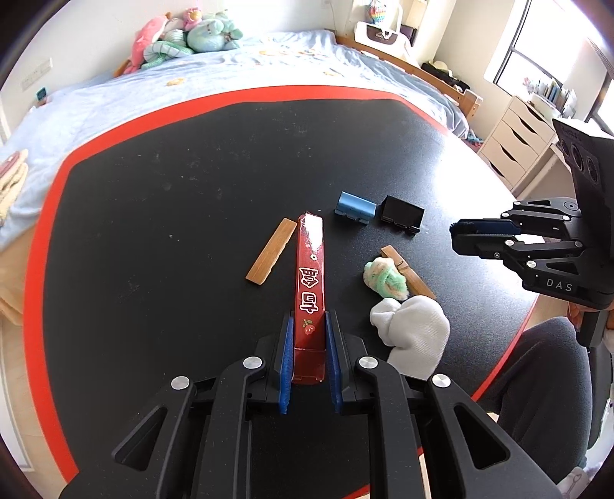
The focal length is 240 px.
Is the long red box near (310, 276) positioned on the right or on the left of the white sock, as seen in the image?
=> left
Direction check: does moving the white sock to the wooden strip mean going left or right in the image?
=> left
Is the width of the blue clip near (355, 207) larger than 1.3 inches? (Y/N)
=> N
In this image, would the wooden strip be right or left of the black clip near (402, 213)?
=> left
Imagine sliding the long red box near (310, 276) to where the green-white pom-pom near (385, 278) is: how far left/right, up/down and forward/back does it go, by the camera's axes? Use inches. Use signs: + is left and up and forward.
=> -2.1, -0.2, 1.4
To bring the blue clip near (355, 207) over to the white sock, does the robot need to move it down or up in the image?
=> down
